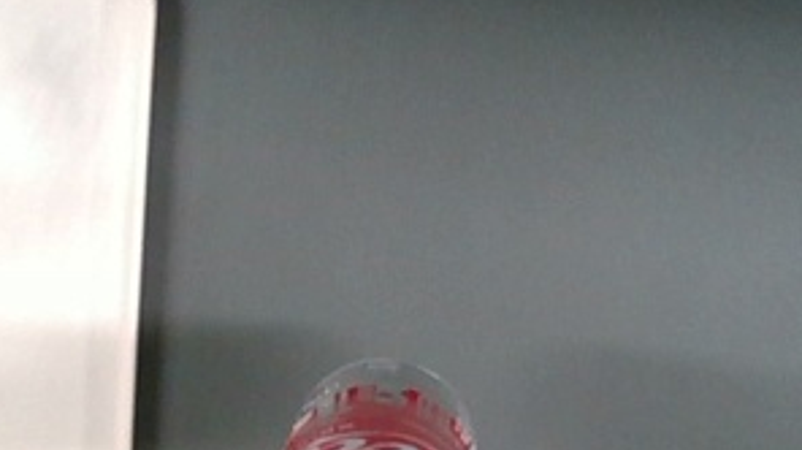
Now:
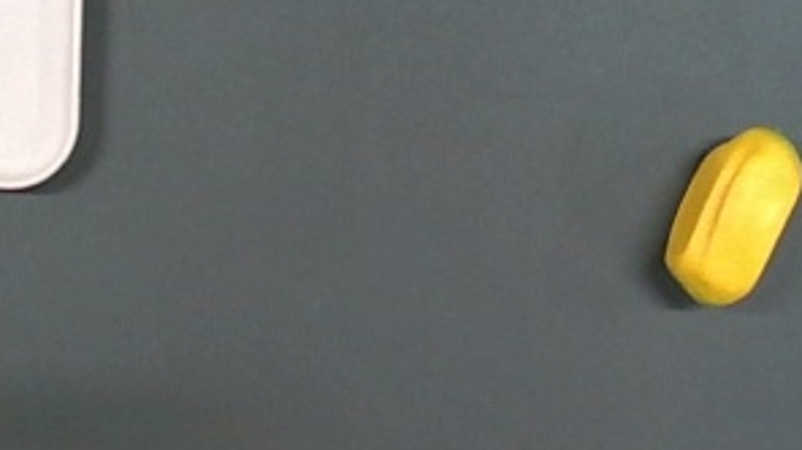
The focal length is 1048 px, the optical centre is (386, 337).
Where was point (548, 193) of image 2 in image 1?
out of view
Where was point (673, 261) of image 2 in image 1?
out of view
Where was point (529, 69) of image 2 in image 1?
[628, 432]
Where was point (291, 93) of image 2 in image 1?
out of view
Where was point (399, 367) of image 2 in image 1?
out of view
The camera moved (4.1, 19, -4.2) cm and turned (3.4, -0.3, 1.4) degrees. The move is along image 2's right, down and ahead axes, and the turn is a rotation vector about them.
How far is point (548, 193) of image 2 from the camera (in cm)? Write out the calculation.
Same point in image 1: out of view, so can't triangulate
Depth ≈ 49.7 cm
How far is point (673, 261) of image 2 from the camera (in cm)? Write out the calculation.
Same point in image 1: out of view, so can't triangulate
Depth ≈ 47.5 cm
